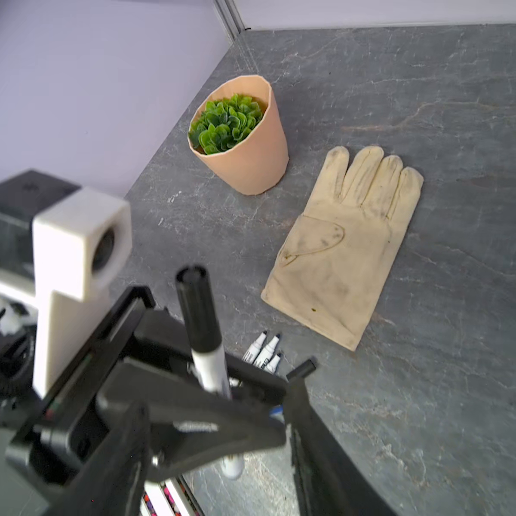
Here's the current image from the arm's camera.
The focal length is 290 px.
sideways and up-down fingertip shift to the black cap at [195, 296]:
Left 0.7 centimetres, up 2.6 centimetres
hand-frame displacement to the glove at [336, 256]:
Right 15.5 centimetres, down 9.0 centimetres, forward 26.7 centimetres
